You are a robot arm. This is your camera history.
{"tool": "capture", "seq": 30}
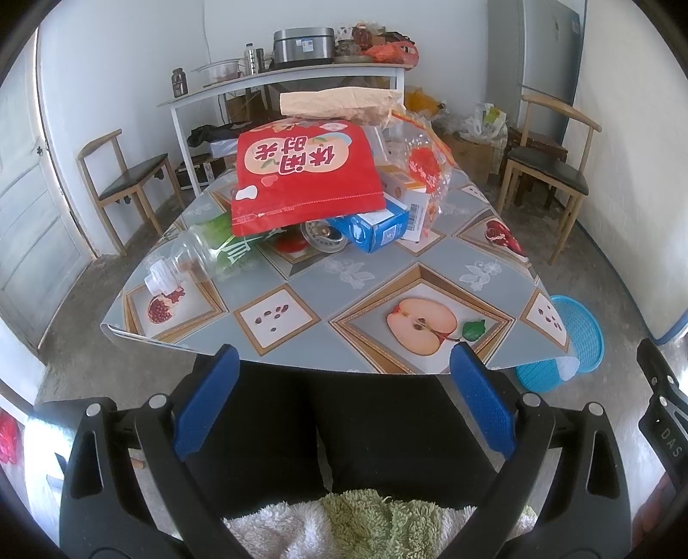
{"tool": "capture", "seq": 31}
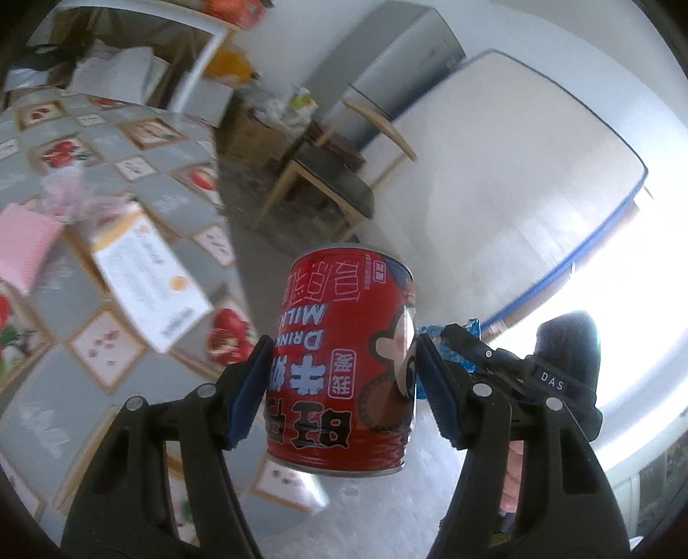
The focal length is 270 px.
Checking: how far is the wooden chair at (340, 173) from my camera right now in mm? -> 1139 mm
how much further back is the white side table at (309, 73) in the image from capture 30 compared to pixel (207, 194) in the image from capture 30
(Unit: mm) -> 351 mm
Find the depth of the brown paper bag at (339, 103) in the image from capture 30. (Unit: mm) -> 269 mm
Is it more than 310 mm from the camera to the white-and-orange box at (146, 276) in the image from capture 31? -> No
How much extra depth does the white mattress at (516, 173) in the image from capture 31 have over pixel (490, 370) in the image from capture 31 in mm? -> 1001 mm
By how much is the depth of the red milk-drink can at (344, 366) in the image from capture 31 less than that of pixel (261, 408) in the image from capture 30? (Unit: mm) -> 145 mm
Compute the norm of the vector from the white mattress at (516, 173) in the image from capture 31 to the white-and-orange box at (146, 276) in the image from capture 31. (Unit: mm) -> 1586 mm
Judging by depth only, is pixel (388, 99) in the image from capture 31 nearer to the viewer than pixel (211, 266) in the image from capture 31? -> No
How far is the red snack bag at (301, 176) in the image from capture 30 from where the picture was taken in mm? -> 227 mm
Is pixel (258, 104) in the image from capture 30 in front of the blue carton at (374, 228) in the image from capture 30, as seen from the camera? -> No
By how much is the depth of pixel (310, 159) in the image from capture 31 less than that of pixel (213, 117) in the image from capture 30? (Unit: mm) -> 643 mm
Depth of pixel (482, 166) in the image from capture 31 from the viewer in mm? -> 1284 mm
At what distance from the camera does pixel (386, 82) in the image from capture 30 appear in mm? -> 1573 mm
